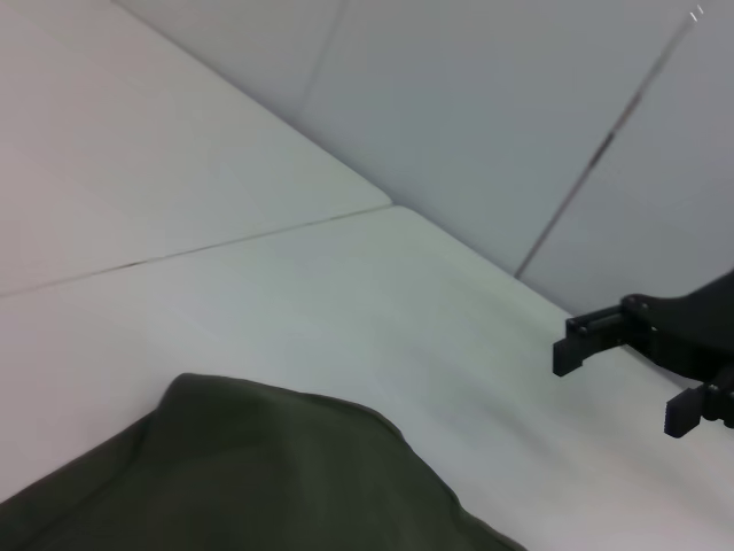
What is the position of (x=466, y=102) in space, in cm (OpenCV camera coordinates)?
(12.6, -21.0, 83.0)

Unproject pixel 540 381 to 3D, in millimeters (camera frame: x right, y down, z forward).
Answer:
(167, 94, 646)

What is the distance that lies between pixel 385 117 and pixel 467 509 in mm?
567

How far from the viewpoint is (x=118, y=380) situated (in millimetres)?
407

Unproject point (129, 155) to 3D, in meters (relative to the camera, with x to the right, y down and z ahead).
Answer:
(-0.216, -0.117, 0.659)

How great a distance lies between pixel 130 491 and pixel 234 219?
1.115 feet

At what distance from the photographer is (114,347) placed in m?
0.43

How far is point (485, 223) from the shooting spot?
0.86 m

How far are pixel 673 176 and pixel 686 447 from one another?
27.7cm

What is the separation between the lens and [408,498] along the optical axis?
0.43 m

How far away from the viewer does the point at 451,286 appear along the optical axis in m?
0.74

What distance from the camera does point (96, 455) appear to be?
14.03 inches

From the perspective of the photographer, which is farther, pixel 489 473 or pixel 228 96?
pixel 228 96

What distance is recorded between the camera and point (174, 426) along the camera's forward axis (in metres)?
0.39

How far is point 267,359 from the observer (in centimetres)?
48.6

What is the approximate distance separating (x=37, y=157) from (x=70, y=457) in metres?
0.32

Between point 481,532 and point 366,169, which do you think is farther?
point 366,169

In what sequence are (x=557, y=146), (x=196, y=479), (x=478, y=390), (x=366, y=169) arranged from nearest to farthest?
(x=196, y=479) < (x=478, y=390) < (x=557, y=146) < (x=366, y=169)

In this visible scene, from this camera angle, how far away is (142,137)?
27.91 inches

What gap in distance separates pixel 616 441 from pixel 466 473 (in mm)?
201

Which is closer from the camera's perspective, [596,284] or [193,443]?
[193,443]

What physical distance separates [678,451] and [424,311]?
10.37 inches

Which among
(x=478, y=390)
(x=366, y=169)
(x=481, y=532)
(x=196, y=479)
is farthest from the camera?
(x=366, y=169)
